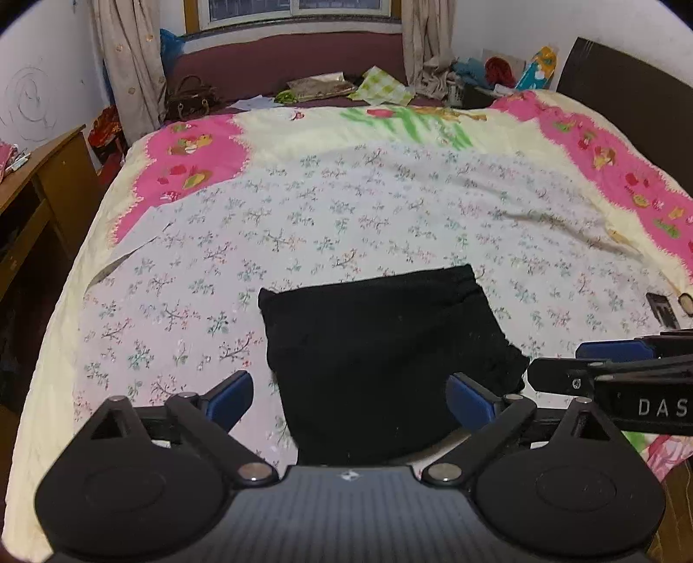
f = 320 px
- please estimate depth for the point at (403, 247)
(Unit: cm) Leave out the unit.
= 49.0
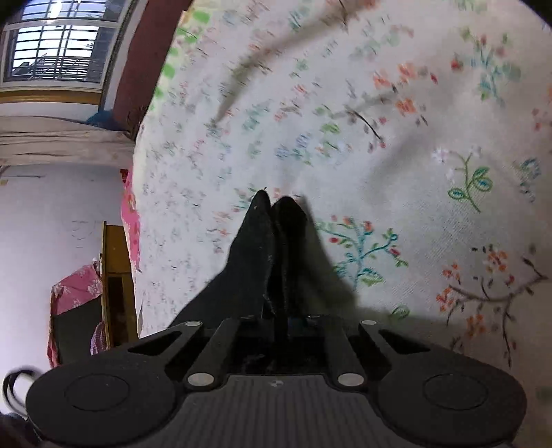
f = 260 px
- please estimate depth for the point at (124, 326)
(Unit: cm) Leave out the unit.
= 112.1
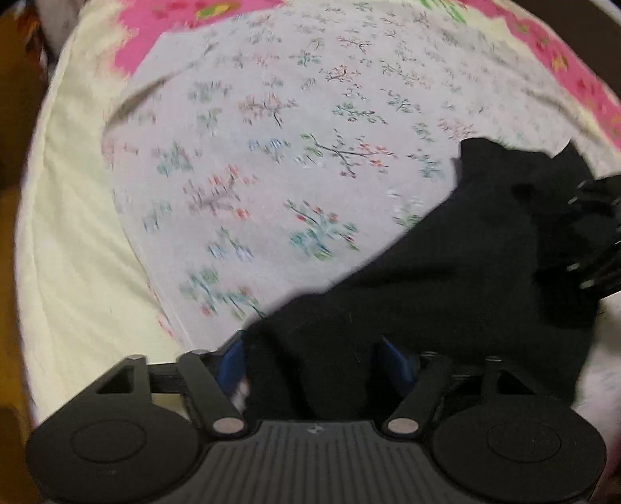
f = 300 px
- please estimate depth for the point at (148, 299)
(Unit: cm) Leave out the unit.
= 14.8
